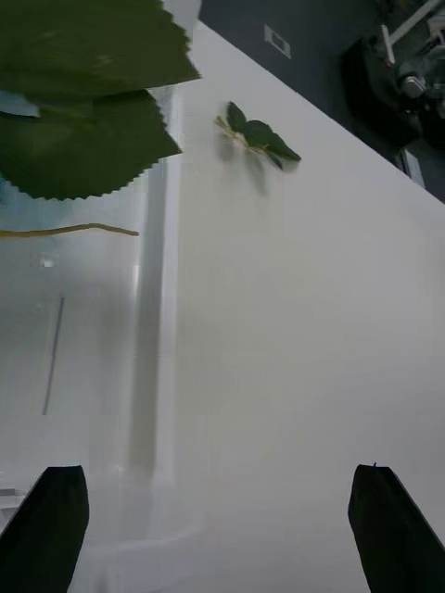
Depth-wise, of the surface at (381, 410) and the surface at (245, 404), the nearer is the surface at (245, 404).
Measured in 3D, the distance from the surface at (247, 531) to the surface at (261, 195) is 32.9 cm.
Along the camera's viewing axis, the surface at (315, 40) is 268.3 cm out.
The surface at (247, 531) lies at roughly 27.2 cm from the camera.
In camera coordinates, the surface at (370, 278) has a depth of 50.2 cm.
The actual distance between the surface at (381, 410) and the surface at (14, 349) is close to 38.5 cm.
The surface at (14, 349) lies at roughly 21.1 cm from the camera.
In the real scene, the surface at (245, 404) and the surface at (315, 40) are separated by 318.6 cm, point to point.
